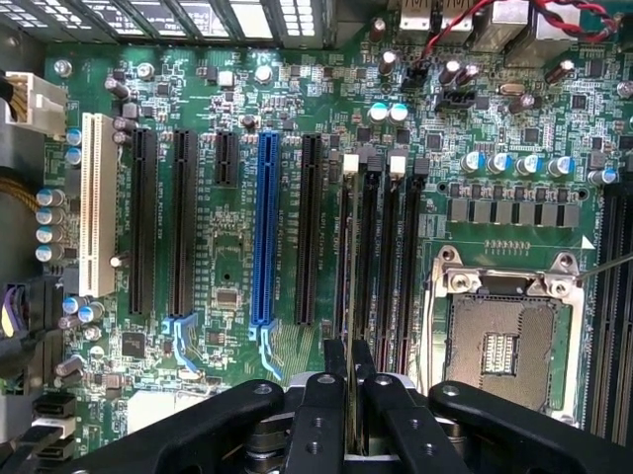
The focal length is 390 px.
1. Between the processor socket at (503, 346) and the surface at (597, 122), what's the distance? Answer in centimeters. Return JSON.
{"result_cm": 11.5}
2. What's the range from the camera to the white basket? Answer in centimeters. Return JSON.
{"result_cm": null}
